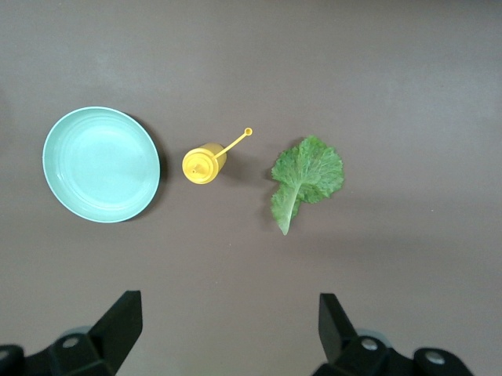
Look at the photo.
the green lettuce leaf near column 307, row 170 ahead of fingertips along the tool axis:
36.5 centimetres
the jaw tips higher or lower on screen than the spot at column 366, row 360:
higher
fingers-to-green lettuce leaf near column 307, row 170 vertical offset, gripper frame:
5.0 centimetres up
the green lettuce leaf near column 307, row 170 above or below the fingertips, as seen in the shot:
above
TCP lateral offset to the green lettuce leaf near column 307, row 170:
10.8 centimetres to the right
